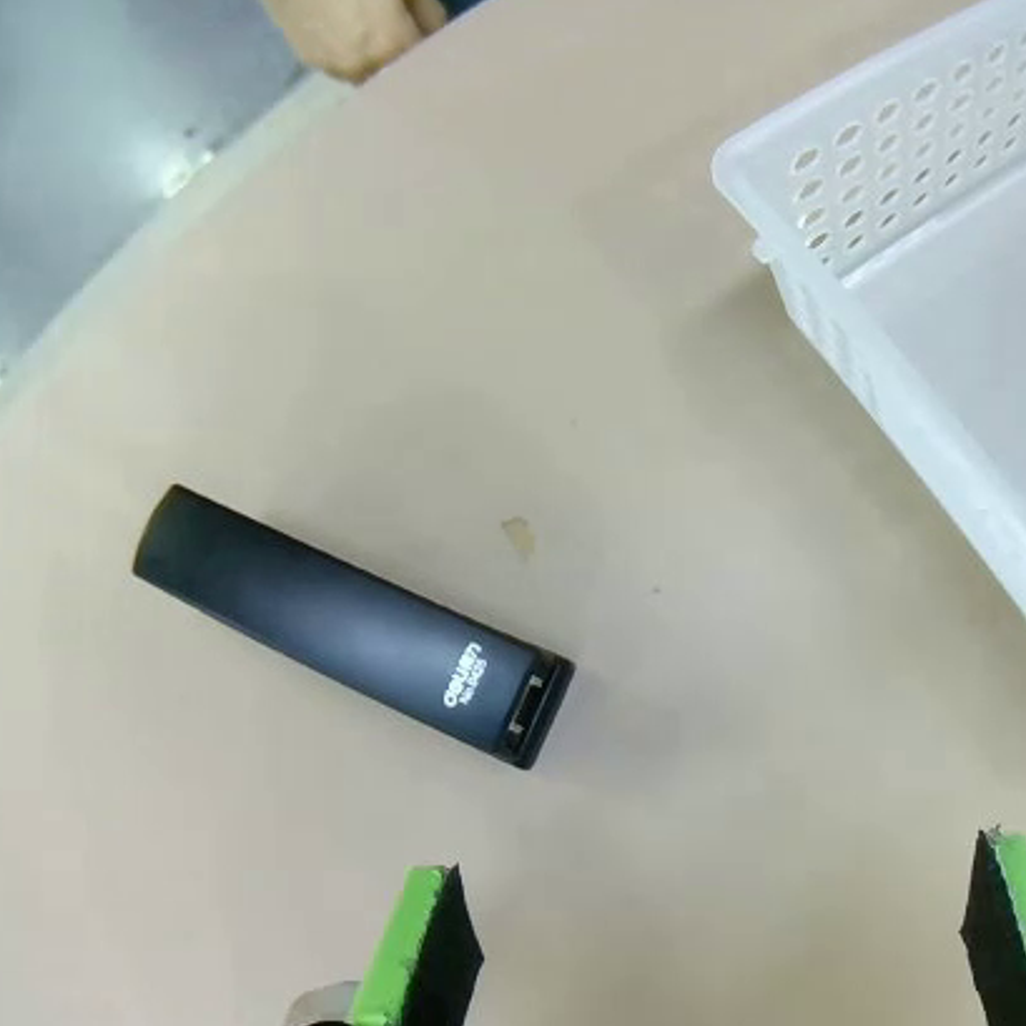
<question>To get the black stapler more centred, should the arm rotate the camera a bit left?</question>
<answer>Yes.</answer>
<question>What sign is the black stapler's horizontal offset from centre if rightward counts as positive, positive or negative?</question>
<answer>Negative.</answer>
